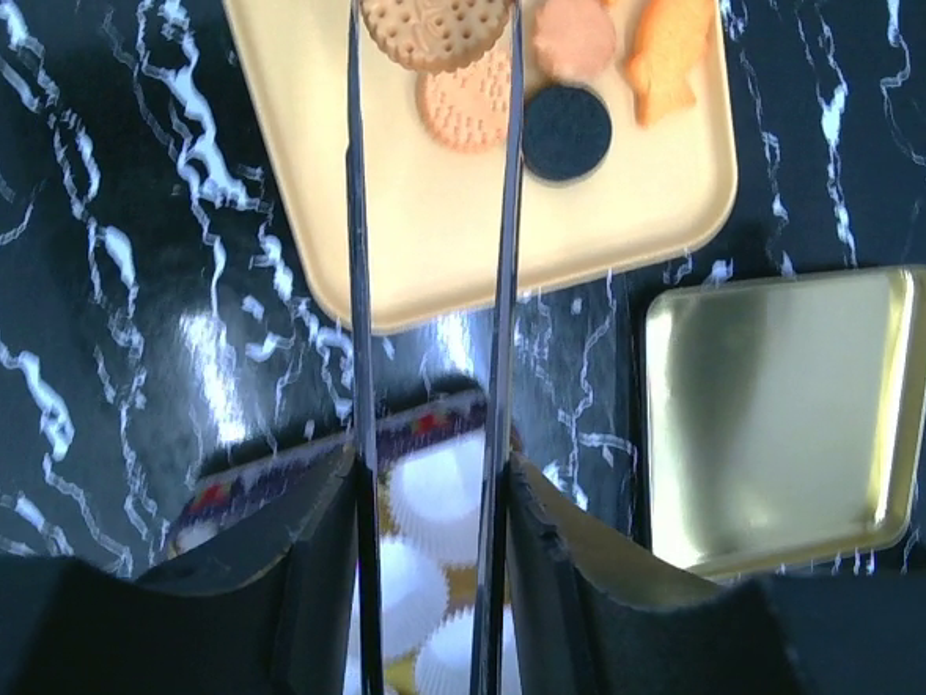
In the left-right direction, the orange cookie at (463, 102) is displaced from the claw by 1 centimetre to the right.
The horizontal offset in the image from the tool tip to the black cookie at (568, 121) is 6 centimetres to the right.
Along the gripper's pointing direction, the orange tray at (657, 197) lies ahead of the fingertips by 20 centimetres.
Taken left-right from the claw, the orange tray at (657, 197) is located 11 centimetres to the right.
